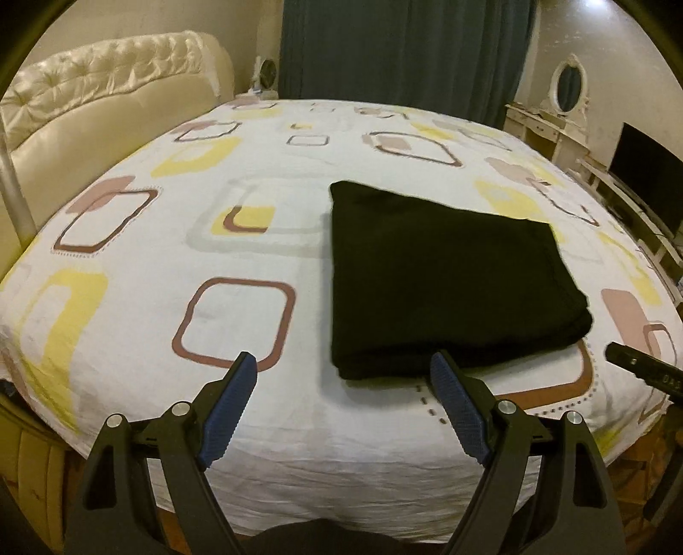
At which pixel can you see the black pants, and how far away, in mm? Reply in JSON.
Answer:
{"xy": [444, 278], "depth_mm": 213}

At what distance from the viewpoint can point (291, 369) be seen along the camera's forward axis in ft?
0.640

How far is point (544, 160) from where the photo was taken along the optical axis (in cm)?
95.1

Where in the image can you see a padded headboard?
(107, 94)

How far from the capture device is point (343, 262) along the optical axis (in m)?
0.215

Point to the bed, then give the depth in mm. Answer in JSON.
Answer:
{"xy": [128, 265], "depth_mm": 262}

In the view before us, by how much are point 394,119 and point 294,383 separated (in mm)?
1090

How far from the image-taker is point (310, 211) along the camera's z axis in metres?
0.356

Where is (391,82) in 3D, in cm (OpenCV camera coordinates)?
(50.8, -218.1, 217.5)

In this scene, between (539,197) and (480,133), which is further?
(480,133)

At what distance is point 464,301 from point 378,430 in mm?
120

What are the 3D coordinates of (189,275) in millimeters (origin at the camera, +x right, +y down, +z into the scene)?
(-174, -10, 257)

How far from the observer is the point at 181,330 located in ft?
0.683

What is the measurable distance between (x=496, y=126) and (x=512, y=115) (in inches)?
13.43

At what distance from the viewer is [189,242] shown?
0.298m

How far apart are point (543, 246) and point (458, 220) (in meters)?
0.128

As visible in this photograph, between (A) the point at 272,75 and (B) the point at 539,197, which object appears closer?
(B) the point at 539,197

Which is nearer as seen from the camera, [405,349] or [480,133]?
[405,349]

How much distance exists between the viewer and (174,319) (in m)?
0.215

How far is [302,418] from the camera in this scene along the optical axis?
16.9 centimetres
